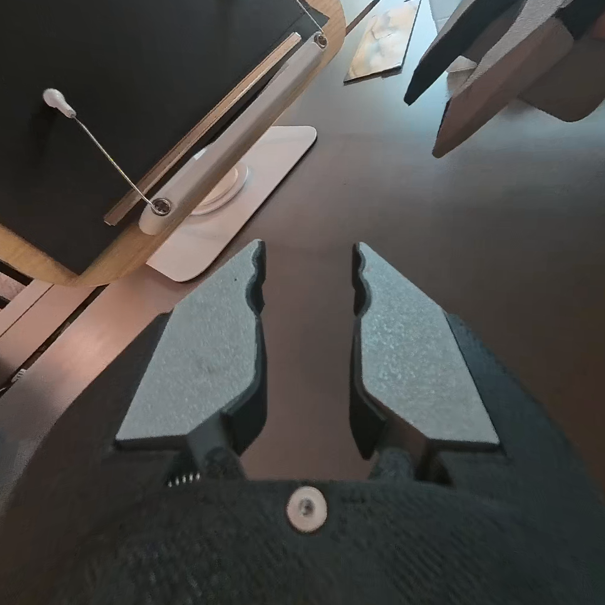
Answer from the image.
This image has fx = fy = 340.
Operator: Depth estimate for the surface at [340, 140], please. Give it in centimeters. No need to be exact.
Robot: approximately 33 cm
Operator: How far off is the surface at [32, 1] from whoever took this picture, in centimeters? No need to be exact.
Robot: approximately 19 cm
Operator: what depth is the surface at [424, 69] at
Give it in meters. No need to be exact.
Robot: approximately 0.19 m
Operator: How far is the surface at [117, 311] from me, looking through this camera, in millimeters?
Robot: approximately 341 mm
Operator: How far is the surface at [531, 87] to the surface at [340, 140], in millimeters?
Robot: approximately 215 mm
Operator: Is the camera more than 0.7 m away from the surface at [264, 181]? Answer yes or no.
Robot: no
